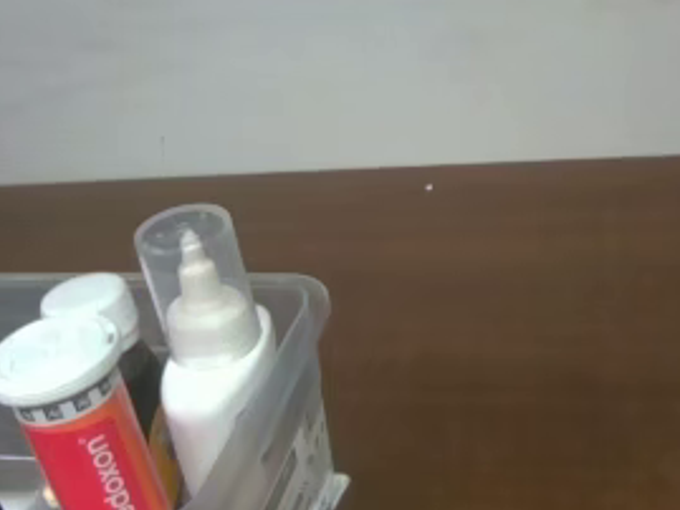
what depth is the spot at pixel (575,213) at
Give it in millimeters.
about 534 mm
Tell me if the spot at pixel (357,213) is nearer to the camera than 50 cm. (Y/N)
N
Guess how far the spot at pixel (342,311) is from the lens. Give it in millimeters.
about 472 mm
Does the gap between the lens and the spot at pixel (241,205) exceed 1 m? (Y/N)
N
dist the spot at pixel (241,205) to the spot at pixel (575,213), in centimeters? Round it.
about 26 cm
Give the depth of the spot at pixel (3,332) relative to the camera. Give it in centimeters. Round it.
about 36 cm
